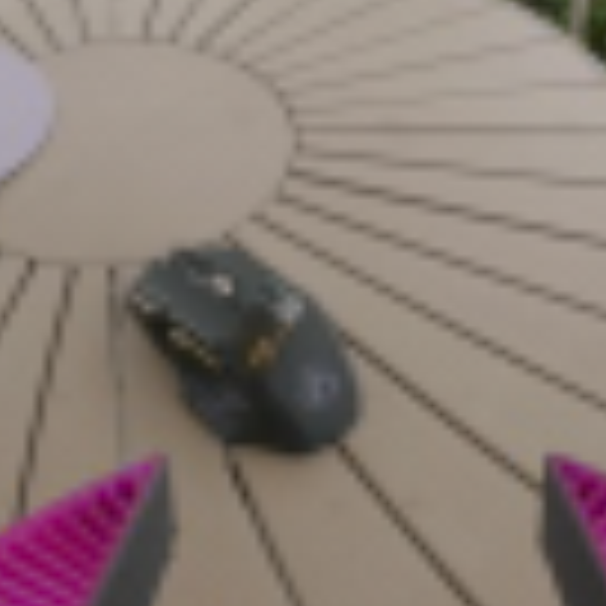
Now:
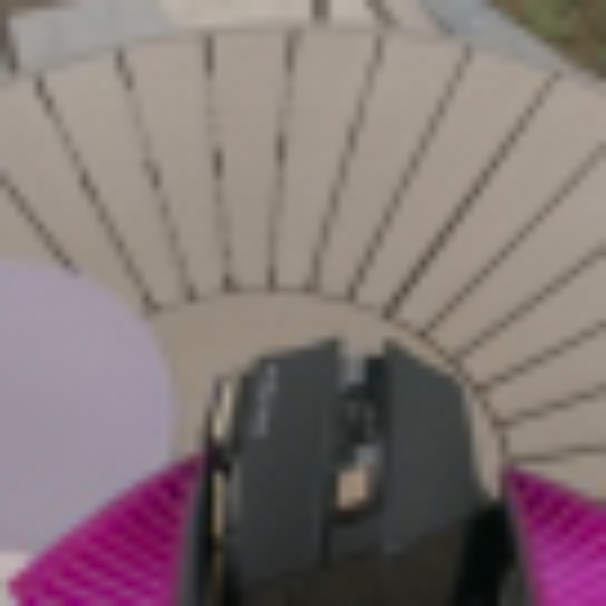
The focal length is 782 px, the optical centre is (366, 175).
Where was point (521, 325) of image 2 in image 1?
[297, 52]
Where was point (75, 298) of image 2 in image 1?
out of view
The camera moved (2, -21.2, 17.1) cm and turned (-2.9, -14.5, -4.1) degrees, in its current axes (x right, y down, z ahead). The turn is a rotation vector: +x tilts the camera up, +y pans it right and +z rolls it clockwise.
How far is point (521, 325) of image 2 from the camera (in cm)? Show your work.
In image 1: (297, 52)
Lens distortion: small
With the camera's turn undone = (297, 52) rotated by (2.9, 14.5, 4.1) degrees = (507, 12)
Disparity in y = 12 - 325 = -313 px
Pixels from centre = 12 - 175 = -163 px
Depth = (focal length * move down - pixels from centre * move ahead) / disparity = (782 * (-21.2) - (-163) * 17.1) / (-313) = (-16578.4 - (-2787.3)) / (-313) = -13791.1 / (-313) = 44.1 cm
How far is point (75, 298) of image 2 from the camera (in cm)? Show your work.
In image 1: out of view, so can't triangulate
Depth ≈ 43.3 cm
